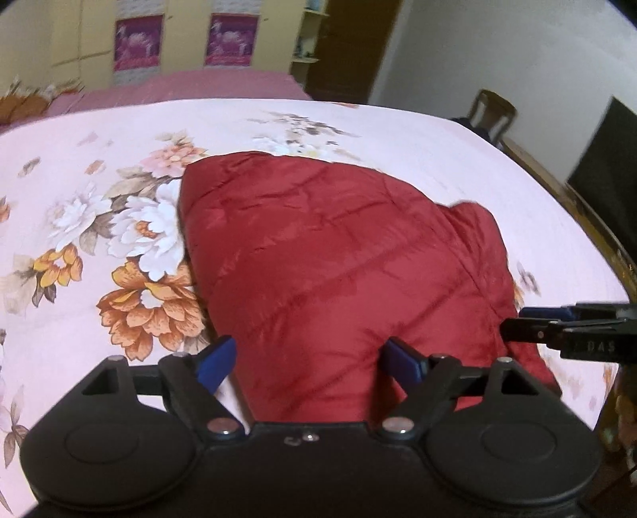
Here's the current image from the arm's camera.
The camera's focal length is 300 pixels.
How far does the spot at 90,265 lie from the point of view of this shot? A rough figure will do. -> 20 cm from the camera.
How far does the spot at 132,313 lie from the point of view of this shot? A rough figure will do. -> 19 cm from the camera.
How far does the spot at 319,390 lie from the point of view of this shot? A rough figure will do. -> 12 cm from the camera.
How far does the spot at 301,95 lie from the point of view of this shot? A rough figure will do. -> 139 cm from the camera.
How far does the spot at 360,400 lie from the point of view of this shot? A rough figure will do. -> 13 cm from the camera.
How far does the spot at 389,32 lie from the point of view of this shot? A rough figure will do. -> 231 cm from the camera.
